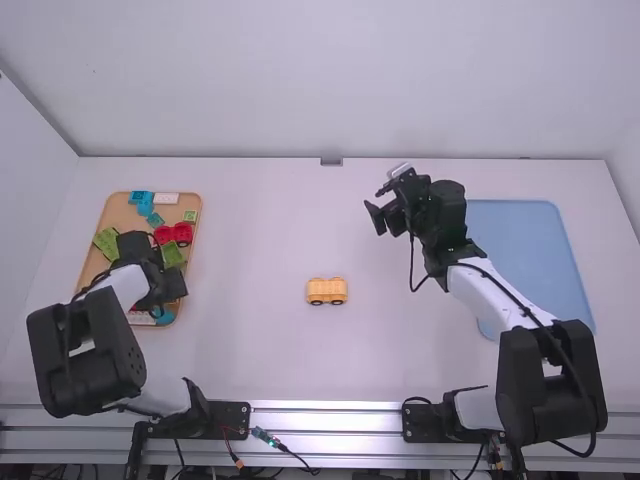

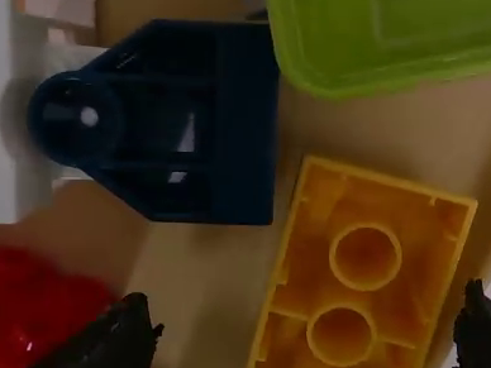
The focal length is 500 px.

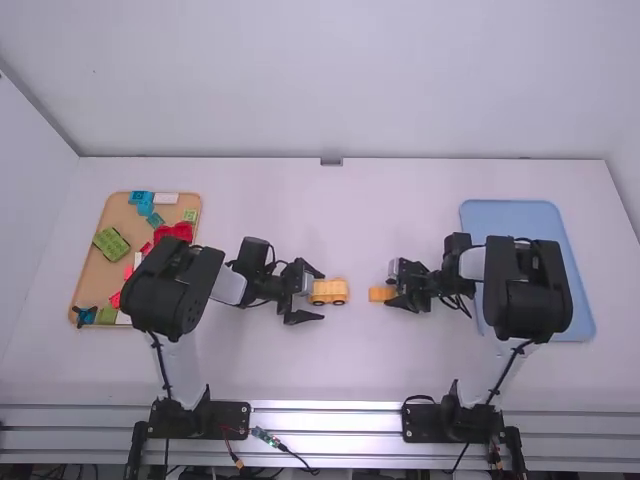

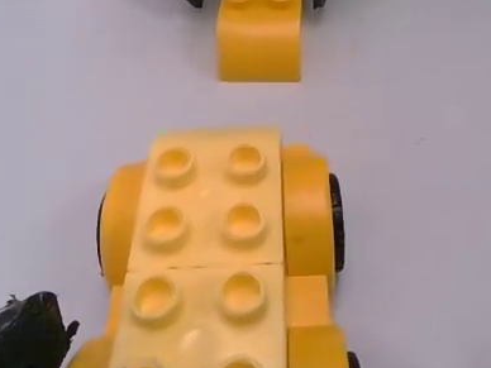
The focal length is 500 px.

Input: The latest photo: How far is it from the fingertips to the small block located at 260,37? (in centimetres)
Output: 11.7
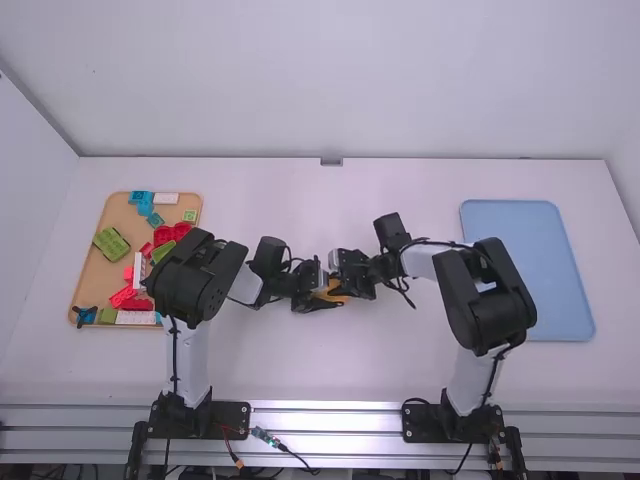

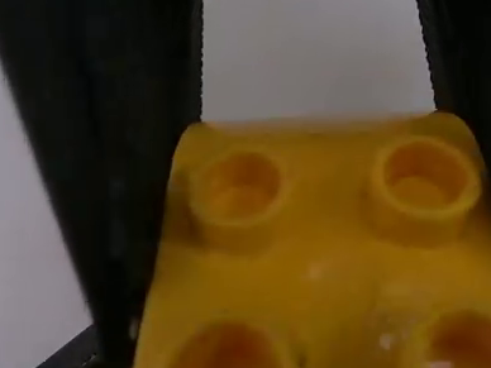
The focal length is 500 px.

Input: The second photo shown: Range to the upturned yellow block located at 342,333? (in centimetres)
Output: 9.5
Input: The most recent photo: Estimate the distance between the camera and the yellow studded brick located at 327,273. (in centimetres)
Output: 4.8
